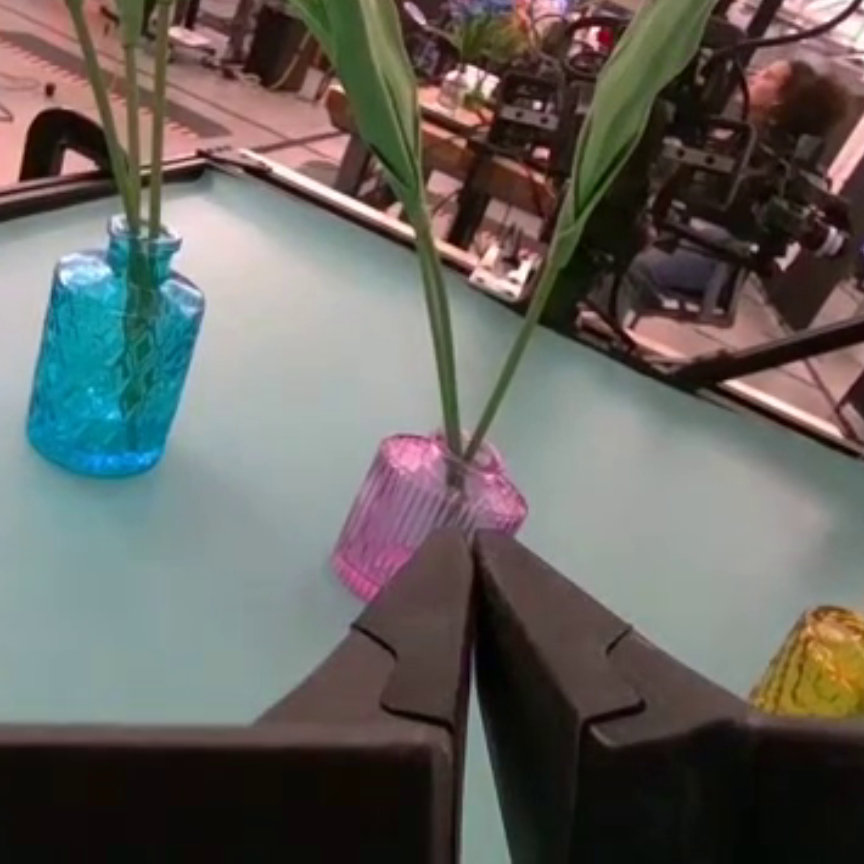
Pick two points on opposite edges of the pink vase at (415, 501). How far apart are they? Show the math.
Real size ≈ 8.1 cm
Edges: (339, 536), (500, 463)
Size in the image = √((500 - 339)² + (536 - 463)²) = 177 px
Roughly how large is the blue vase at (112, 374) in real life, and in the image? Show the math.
Real size ≈ 11.1 cm
Edges: (92, 476), (140, 237)
Size in the image = √((140 - 92)² + (476 - 237)²) = 244 px
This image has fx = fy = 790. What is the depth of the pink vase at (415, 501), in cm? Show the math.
Depth = focal length × real size / size in the image = 790 × 8.1 / 177 = 36.2 cm
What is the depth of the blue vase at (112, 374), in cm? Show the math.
Depth = focal length × real size / size in the image = 790 × 11.1 / 244 = 35.9 cm
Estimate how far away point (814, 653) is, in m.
0.321
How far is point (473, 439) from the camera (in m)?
0.345
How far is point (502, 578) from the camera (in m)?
0.086
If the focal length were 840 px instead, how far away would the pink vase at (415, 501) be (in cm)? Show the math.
Depth = focal length × real size / size in the image = 840 × 8.1 / 177 = 38.4 cm
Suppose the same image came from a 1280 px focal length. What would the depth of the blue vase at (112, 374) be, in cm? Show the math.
Depth = focal length × real size / size in the image = 1280 × 11.1 / 244 = 58.2 cm
